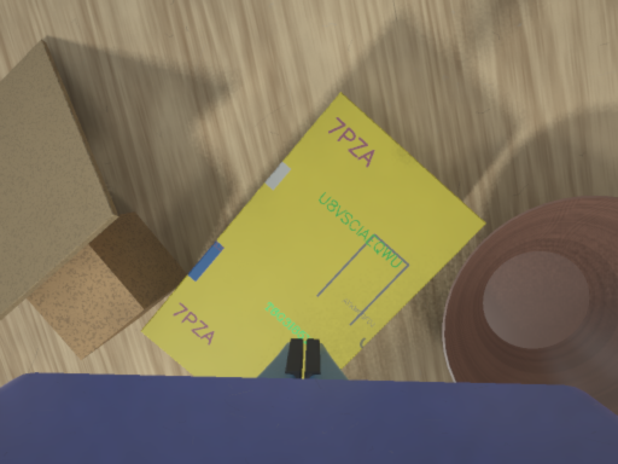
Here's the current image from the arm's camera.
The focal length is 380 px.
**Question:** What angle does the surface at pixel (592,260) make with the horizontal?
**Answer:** about 50 deg

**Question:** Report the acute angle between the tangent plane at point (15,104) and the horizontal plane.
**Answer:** about 28 deg

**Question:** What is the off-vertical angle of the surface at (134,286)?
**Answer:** about 1 deg

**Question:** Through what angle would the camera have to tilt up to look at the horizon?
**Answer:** about 80 deg

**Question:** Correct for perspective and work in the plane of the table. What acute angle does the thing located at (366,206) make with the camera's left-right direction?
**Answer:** about 49 deg

